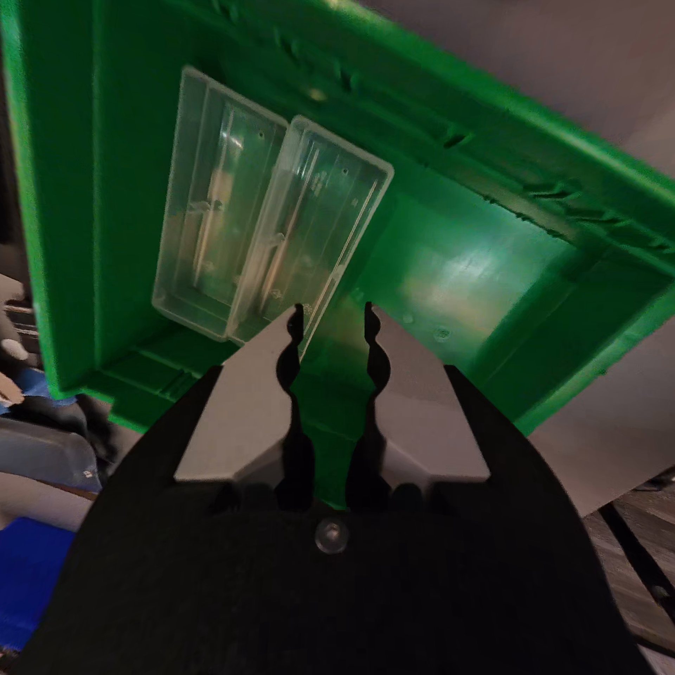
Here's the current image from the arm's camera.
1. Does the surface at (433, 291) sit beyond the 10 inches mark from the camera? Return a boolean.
false
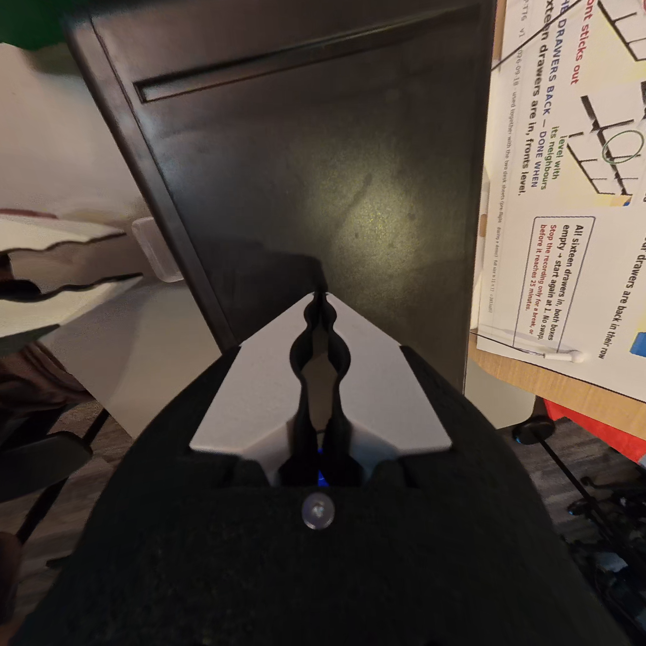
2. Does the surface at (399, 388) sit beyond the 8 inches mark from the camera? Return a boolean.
false
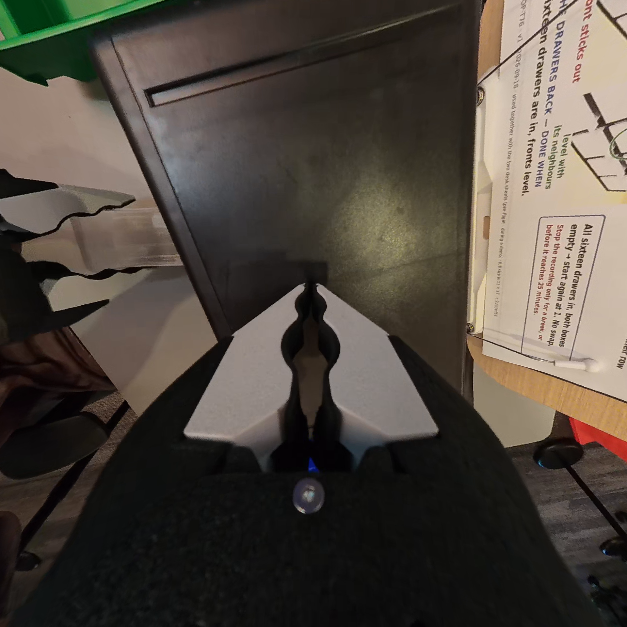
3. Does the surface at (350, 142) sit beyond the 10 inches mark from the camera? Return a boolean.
false
